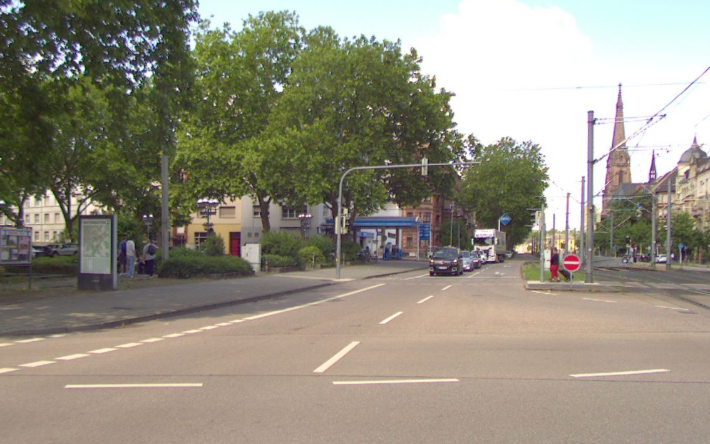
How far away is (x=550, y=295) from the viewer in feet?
69.8

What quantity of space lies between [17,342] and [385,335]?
634cm

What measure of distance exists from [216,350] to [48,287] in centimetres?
1432

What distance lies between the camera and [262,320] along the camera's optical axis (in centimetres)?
1373

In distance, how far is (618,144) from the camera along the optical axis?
28443 millimetres

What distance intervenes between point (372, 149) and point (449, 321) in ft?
129

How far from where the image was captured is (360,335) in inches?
430

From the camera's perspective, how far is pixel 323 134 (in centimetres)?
5067

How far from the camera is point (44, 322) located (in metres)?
12.0

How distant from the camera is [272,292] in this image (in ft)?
69.4

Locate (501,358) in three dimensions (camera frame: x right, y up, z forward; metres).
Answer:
(1.99, -1.81, 8.73)

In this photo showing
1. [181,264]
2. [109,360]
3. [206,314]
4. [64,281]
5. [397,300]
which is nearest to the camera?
[109,360]

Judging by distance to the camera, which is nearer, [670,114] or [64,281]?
[64,281]

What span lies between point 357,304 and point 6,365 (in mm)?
11716

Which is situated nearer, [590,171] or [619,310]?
[619,310]

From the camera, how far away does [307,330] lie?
1151 centimetres

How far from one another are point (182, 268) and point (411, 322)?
16904mm

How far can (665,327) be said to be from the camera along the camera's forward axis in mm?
12839

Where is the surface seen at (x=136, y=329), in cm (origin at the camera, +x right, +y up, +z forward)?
(-444, -209, 1219)

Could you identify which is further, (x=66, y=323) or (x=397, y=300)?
(x=397, y=300)

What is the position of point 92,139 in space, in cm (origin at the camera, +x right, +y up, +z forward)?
(-2494, 758, 5715)

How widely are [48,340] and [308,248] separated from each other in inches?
1307

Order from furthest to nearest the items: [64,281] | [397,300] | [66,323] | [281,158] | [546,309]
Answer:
[281,158]
[64,281]
[397,300]
[546,309]
[66,323]
